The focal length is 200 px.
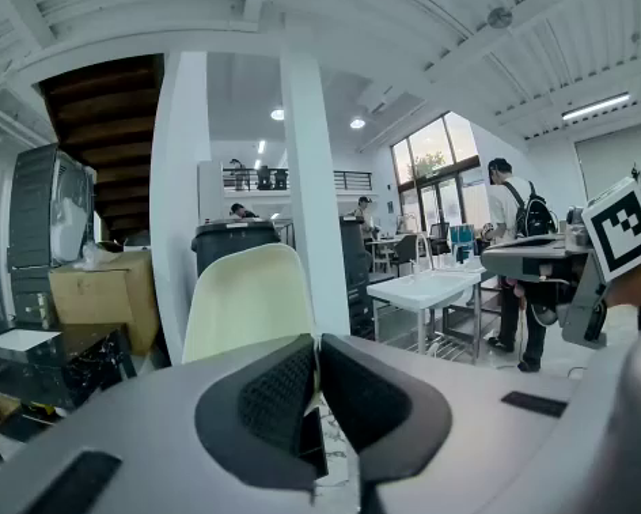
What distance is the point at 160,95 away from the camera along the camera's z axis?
89.5 cm

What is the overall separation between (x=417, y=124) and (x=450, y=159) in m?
1.557

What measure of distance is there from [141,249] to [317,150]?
5.786 feet

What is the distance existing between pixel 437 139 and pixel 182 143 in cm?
641.4

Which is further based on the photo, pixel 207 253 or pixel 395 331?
pixel 395 331

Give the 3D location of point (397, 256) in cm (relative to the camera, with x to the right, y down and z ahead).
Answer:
(116.0, 0.3, 301.8)

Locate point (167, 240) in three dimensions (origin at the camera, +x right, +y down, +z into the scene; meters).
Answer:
(-0.880, -0.079, 1.012)

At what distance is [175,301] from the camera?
1059 mm

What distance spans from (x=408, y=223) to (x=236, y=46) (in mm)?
6302

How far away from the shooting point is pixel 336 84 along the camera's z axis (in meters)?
4.020

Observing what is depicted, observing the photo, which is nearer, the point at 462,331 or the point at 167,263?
the point at 167,263

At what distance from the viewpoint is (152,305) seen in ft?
3.177

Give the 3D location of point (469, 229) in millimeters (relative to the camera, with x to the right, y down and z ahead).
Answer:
(3413, -562, 4114)

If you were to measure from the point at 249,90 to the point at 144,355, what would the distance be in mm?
5552

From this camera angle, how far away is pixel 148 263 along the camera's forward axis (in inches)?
38.36

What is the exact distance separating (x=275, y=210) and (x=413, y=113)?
499.3 cm

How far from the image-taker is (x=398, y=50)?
1325mm

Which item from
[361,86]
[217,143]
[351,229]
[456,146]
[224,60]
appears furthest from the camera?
[217,143]

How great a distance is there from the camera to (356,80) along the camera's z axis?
3.919m

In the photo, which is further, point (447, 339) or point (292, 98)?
point (447, 339)

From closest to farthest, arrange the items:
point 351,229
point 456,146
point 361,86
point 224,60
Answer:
point 351,229 < point 224,60 < point 361,86 < point 456,146

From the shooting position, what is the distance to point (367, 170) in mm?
6563

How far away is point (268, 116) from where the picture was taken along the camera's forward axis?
4.923 metres
